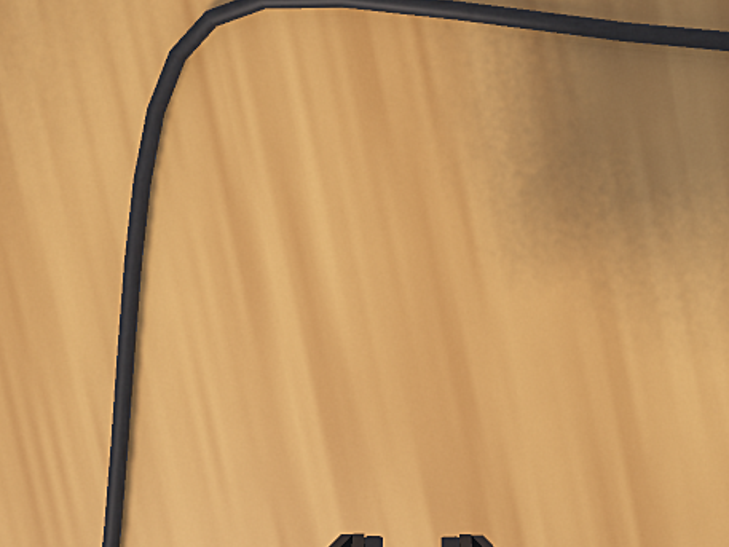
Operator: Looking at this photo, what's the depth of pixel 581,303 in m? Number only.
Robot: 0.168
Operator: What's the camera's distance to pixel 78,409 in m? Number only.
Robot: 0.188
Operator: How far off is pixel 16,480 from whoever took this picture in m? Number only.
Robot: 0.192
Operator: How far into the scene is pixel 319,24, counting from the camera in m? Number only.
Robot: 0.173
Operator: How far does pixel 240,329 lie from the point of view of this shot in m? Number only.
Robot: 0.181
Operator: pixel 323,439 further than 0.3 meters from cam
Yes or no?
Robot: No
Operator: Find the depth of pixel 603,51. Report lengths in m. Number only.
Robot: 0.164
